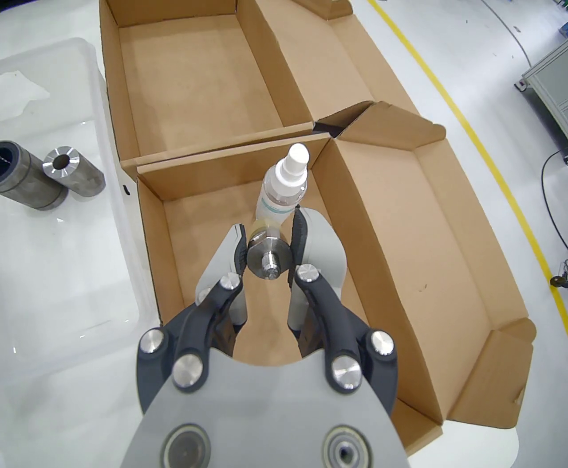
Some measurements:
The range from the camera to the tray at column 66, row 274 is 0.230 metres.
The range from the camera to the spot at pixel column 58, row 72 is 0.211 metres.
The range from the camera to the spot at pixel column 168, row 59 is 0.315 metres.
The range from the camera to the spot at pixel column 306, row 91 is 0.259 metres.
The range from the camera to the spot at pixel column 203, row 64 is 0.323 metres.
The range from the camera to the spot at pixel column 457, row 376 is 0.216 metres.
